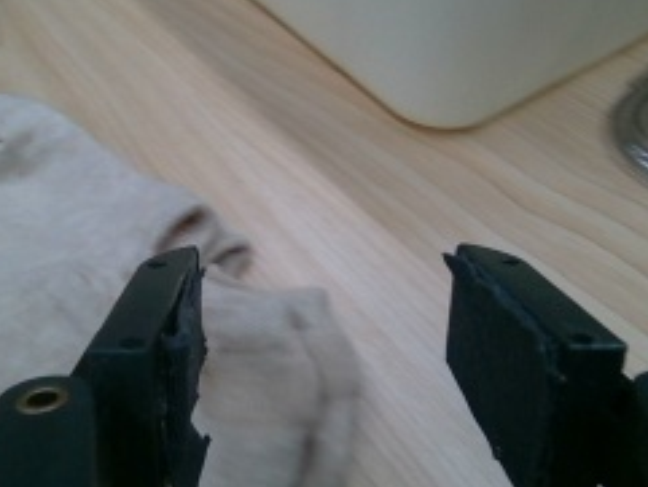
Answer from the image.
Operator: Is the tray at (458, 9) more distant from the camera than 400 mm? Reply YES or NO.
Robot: NO
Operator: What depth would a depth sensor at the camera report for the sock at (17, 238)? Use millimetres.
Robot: about 182 mm
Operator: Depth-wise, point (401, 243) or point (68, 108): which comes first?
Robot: point (401, 243)
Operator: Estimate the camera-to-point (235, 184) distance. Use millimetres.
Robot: about 201 mm
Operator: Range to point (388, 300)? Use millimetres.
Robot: about 175 mm
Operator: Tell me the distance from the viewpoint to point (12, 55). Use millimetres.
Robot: about 243 mm
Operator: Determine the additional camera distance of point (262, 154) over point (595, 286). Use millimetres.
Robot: about 29 mm
